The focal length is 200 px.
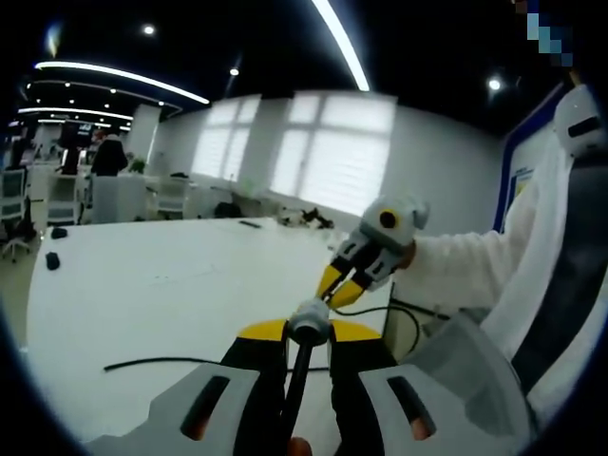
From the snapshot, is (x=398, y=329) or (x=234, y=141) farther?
(x=234, y=141)

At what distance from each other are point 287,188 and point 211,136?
2165 millimetres

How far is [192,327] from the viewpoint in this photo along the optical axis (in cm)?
35.4

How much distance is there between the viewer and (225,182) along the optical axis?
127.49 inches

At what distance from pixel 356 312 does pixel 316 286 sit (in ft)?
0.632

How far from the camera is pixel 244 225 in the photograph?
4.508ft

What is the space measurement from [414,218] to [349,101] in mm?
2721

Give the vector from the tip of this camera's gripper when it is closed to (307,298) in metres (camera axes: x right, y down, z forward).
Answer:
(0.000, 0.171, 0.519)

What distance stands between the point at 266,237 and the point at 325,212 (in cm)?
146.9

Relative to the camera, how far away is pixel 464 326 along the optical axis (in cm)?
22.1

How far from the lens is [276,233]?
4.606 feet

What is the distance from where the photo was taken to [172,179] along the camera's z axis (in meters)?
2.578

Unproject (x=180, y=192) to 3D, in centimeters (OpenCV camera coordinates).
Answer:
(-192.0, -55.9, 259.0)

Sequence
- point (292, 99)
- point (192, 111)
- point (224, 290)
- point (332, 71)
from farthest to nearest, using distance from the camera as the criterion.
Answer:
point (192, 111) > point (292, 99) > point (332, 71) > point (224, 290)

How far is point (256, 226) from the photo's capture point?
1.439m

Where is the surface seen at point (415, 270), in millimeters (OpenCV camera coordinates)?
(185, 70, 299)

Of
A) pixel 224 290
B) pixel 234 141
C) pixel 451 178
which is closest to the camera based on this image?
pixel 224 290

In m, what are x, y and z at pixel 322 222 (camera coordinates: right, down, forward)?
(0.156, -0.061, 1.914)

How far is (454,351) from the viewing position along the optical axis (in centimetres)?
20.5

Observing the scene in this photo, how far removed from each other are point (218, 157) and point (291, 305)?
11.524 ft

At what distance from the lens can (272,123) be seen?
110.43 inches

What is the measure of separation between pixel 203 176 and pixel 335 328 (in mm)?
4103

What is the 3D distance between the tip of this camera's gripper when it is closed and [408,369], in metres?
0.073

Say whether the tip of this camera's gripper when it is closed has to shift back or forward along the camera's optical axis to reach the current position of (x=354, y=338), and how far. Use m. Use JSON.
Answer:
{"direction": "back", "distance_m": 0.035}

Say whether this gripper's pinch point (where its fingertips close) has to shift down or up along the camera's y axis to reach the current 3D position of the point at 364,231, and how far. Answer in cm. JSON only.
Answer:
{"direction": "up", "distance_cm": 5.5}

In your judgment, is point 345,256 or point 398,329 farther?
point 398,329
